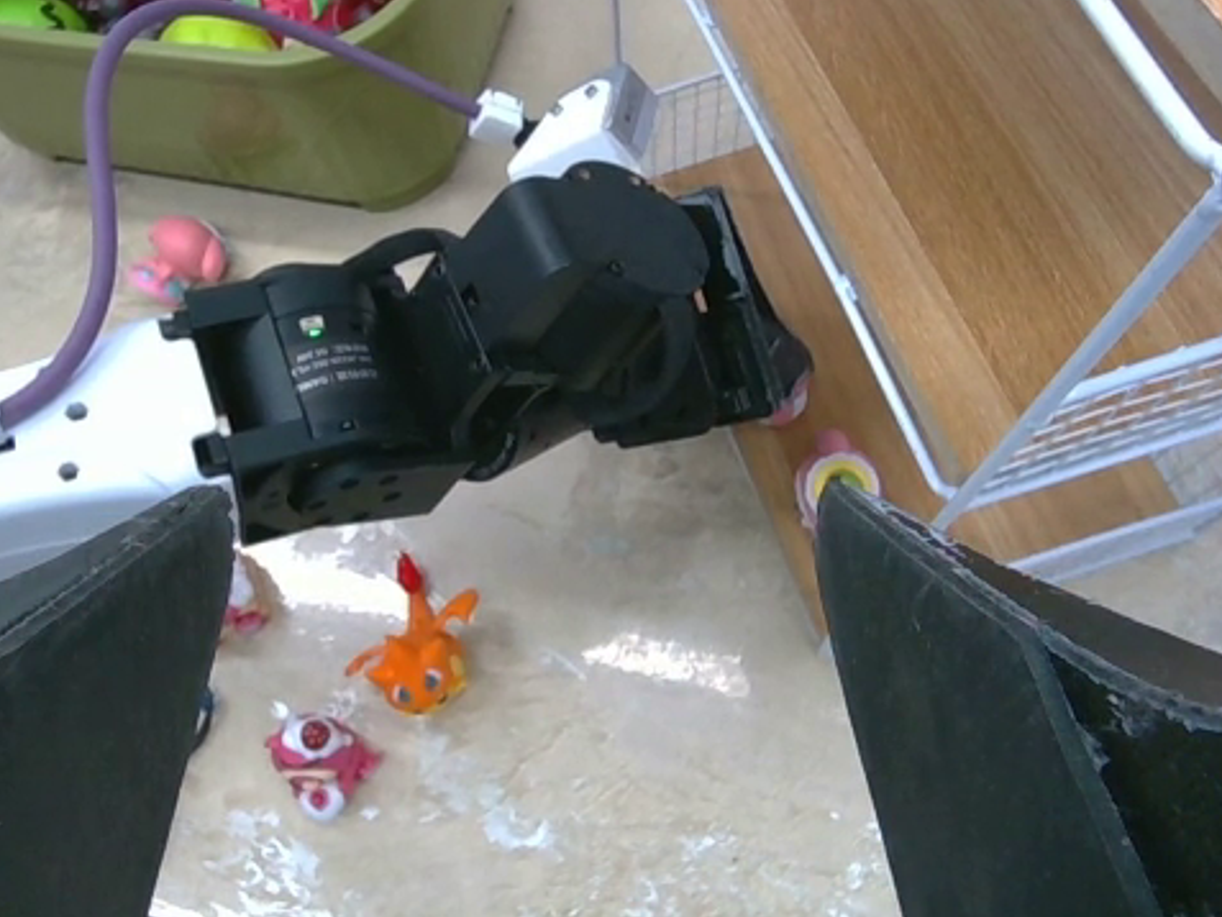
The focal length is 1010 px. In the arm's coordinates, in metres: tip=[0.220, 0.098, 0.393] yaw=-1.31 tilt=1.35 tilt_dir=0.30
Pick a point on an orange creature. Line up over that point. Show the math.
Orange creature: pixel (418, 674)
Where the gripper would land: (643, 773)
Error right in the image: about -0.100 m
Error up in the image: about 0.038 m
Image right, in the arm's axes = (cos(yaw), sin(yaw)) = (cos(-1.31), sin(-1.31)) = (0.258, -0.966)
Image up, in the arm's axes = (-sin(yaw), cos(yaw)) = (0.966, 0.258)
Move = error right * image right + error up * image up = -0.100 * (0.258, -0.966) + 0.038 * (0.966, 0.258) = (0.011, 0.106) m
Goal = tip + move = (0.220, 0.098) + (0.011, 0.106) = (0.231, 0.204) m
Length of the move = sqrt(0.011^2 + 0.106^2) = 0.107 m
Lined up to begin with (within 0.02 m)? 0.107 >= 0.02, so no
